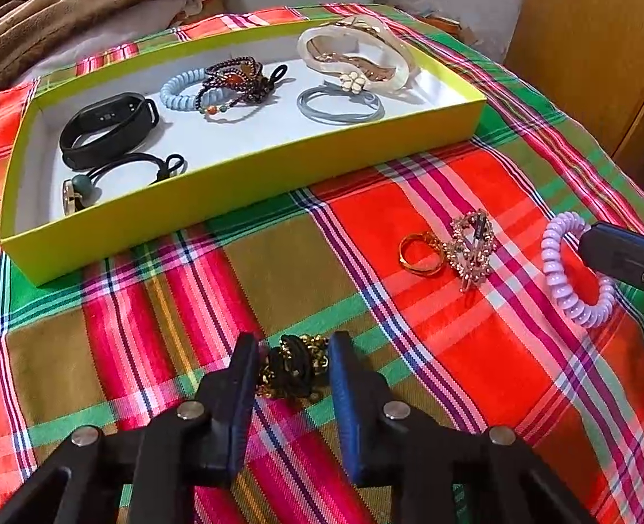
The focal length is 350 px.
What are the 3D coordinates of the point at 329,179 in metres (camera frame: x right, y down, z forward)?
(0.004, -0.041, 0.174)

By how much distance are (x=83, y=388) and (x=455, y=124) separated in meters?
0.23

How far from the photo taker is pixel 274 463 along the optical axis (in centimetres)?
10.3

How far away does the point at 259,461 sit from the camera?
10.3 cm

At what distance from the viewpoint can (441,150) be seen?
0.20 meters

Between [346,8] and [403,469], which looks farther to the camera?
[346,8]

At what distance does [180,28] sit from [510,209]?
35.3cm

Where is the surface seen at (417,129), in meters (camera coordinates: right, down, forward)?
(0.053, -0.070, 0.177)

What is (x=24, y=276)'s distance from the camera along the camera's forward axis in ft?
0.41

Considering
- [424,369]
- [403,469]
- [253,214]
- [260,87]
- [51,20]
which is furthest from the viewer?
[51,20]

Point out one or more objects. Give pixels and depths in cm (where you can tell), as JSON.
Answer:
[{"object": "black band", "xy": [108, 127]}, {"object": "beaded bracelet", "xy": [234, 81]}, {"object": "blue coil tie", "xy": [182, 87]}, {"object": "plaid cloth", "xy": [159, 317], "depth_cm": 12.6}, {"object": "rhinestone clip", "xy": [472, 248], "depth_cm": 16.1}, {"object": "grey hair tie", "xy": [340, 104]}]

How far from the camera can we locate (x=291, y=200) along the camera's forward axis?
0.541 feet

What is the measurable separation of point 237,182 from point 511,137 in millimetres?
203

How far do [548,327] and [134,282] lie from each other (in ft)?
0.61

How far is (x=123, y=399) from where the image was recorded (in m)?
0.11

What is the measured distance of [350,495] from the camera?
99 mm

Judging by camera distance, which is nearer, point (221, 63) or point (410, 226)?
point (410, 226)

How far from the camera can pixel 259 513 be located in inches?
3.65
